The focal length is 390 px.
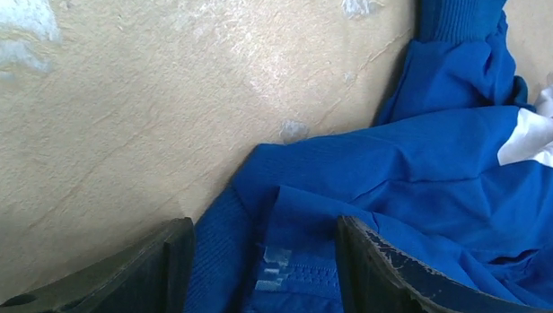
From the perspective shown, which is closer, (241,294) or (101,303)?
(101,303)

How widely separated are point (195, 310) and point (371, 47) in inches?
5.78

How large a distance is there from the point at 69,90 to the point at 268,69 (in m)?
0.07

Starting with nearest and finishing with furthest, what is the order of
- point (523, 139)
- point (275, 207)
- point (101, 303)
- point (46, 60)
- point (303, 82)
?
point (101, 303), point (46, 60), point (275, 207), point (303, 82), point (523, 139)

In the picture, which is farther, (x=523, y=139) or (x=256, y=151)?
(x=523, y=139)

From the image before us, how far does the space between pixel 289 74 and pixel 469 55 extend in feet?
0.30

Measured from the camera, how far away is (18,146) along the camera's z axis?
11.4 centimetres

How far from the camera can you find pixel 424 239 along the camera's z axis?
6.71 inches

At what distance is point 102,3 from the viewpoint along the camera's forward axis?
11.8cm

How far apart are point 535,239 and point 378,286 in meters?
0.15

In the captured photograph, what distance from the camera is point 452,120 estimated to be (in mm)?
179

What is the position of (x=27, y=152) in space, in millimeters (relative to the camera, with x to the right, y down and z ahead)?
(-74, -1, 116)

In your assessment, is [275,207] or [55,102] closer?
[55,102]

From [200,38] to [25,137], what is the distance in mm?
64

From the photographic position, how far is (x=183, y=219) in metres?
0.14

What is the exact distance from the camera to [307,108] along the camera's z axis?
177 mm

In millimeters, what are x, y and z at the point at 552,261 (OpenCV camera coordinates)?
(155, 59, 209)

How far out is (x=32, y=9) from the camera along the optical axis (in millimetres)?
108

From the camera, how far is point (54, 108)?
4.61 inches

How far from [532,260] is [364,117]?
0.418 ft

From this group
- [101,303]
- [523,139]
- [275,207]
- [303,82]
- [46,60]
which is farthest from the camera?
[523,139]

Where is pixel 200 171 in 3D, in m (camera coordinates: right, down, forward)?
(-0.030, 0.006, 0.152)

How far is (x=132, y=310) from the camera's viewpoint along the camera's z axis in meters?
0.09
